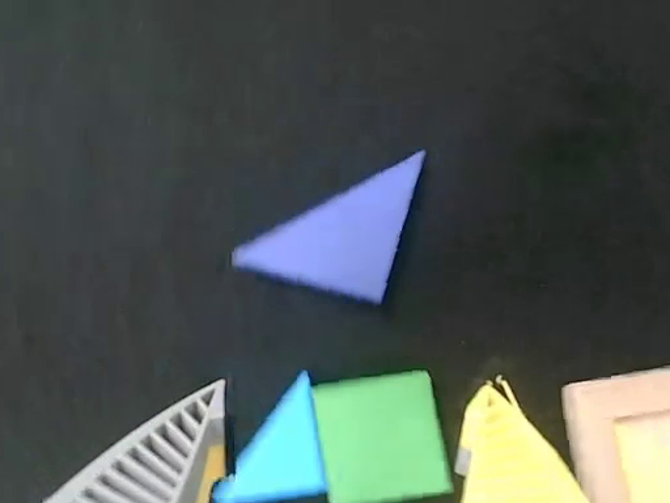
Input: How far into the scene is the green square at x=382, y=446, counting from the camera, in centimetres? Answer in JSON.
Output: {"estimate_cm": 16.9}
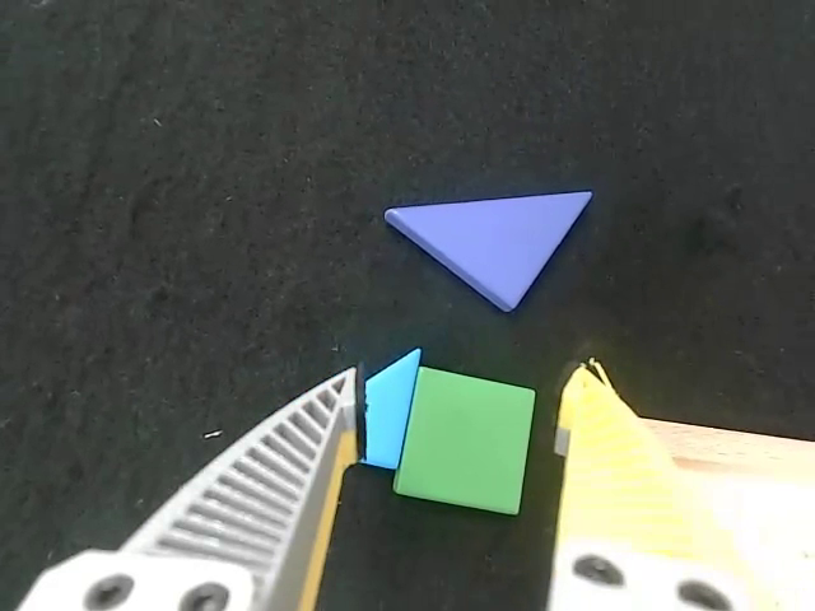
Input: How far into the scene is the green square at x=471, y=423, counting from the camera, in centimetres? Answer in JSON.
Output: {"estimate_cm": 15.9}
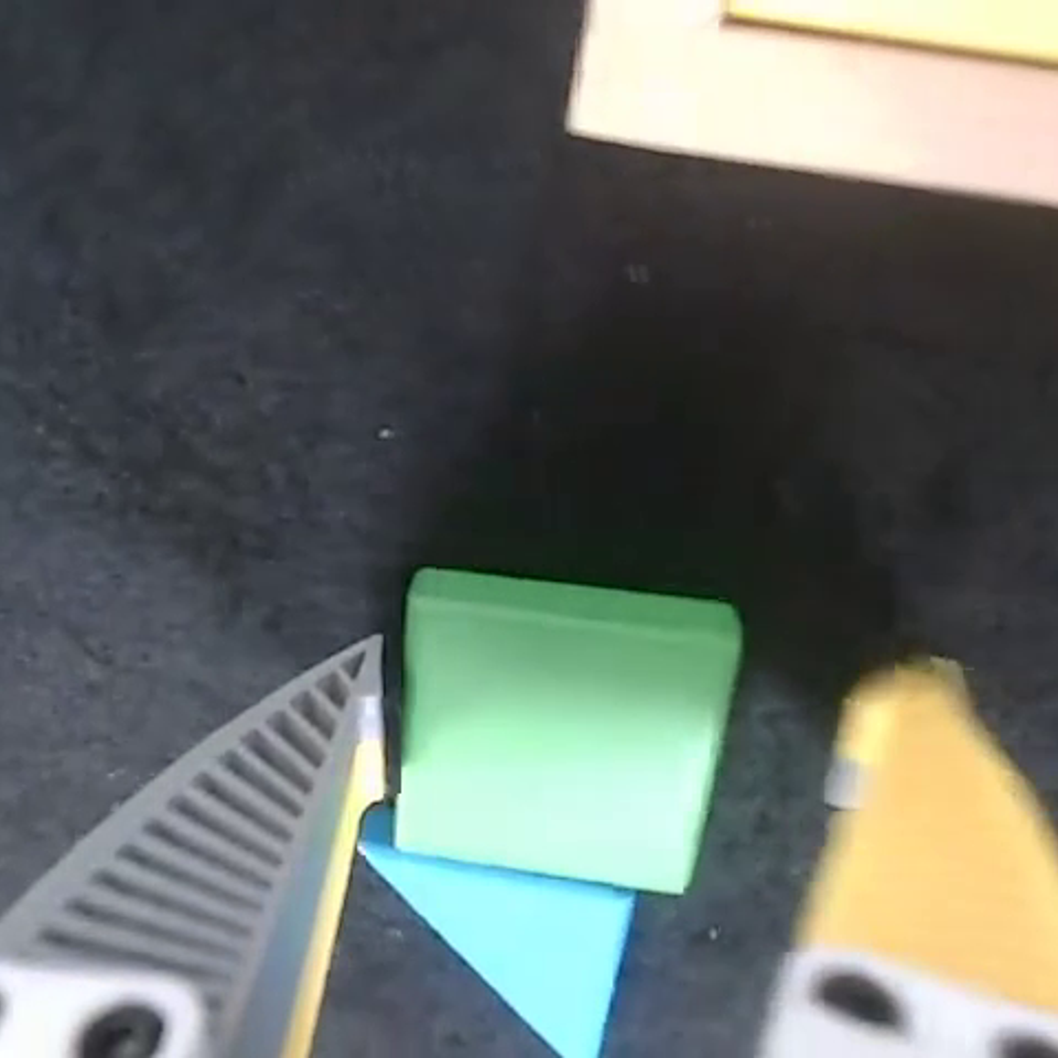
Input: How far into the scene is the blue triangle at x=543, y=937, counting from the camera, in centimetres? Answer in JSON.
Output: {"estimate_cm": 11.6}
